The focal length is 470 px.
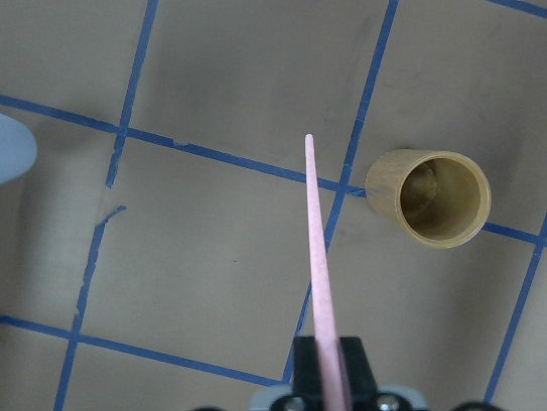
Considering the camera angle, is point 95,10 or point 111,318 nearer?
point 95,10

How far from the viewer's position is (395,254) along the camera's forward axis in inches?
20.61

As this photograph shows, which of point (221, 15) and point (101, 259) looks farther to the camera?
point (101, 259)

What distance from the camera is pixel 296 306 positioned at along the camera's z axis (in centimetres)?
53.2

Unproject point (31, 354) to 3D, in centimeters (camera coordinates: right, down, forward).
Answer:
(-27.2, 16.7, 54.1)

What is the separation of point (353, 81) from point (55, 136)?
1.057 ft

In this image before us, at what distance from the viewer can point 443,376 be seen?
54.4 cm

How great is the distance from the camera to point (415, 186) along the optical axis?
1.646 ft

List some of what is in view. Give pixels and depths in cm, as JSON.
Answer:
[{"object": "chopstick", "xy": [317, 247], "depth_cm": 20.6}]

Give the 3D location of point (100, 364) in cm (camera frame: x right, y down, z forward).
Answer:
(-19.6, 18.0, 54.2)

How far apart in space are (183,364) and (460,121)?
412mm

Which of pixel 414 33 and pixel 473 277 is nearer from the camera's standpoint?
pixel 414 33

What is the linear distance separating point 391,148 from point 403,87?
67mm

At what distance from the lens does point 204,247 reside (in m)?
0.523

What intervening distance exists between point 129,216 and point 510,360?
1.532 ft

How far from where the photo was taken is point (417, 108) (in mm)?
501

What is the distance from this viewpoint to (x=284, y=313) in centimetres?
53.3

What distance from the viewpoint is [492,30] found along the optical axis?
48.9cm
